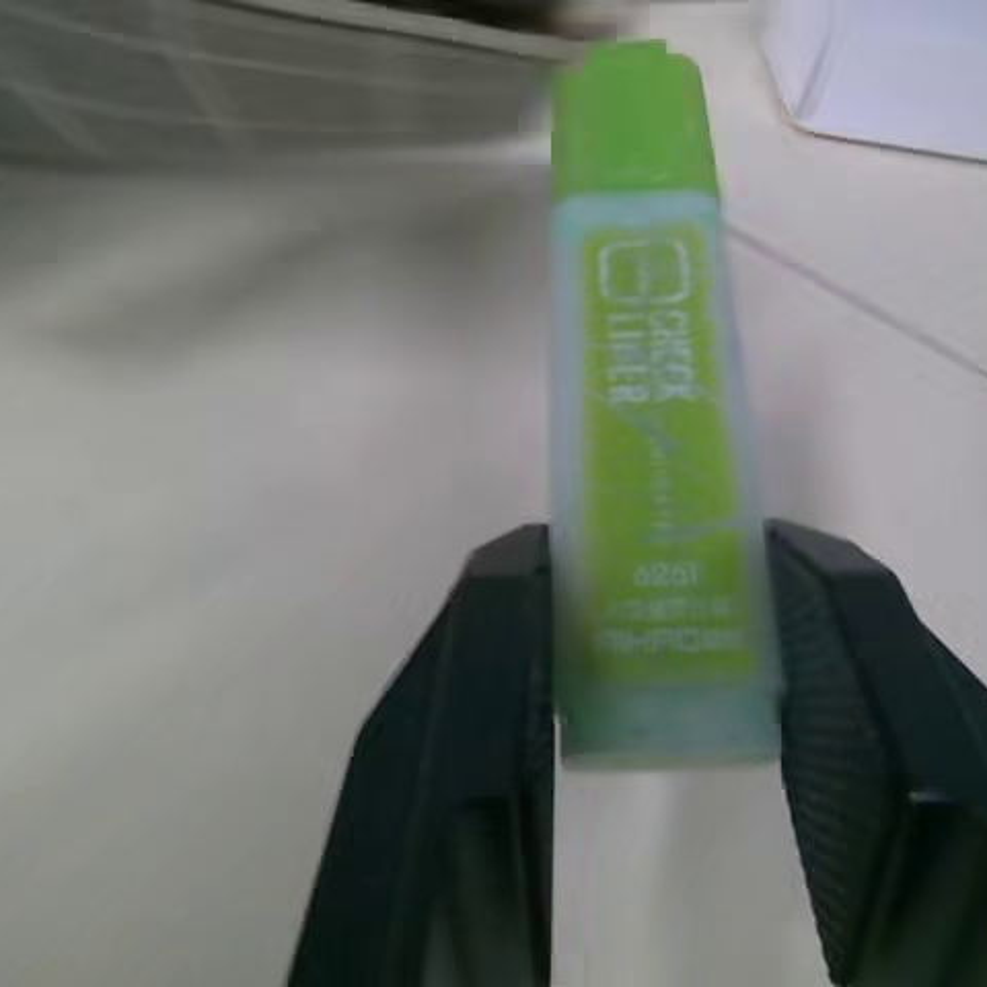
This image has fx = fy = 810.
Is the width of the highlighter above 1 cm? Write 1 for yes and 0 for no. 1
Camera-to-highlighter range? Around 8.8 cm
